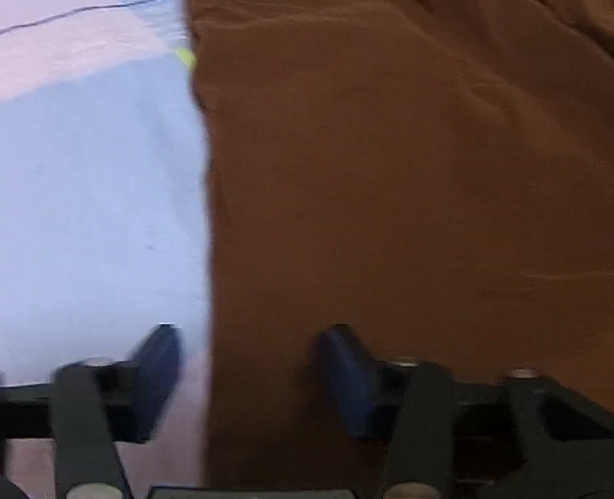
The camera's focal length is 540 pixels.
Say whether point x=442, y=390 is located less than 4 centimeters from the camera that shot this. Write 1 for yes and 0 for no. 0
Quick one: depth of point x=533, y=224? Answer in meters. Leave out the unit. 0.174
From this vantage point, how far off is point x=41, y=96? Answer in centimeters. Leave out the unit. 19.7
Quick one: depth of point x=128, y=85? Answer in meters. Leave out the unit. 0.205
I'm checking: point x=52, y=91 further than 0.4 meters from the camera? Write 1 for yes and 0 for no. 0
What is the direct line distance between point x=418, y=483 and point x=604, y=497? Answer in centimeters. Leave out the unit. 2.6
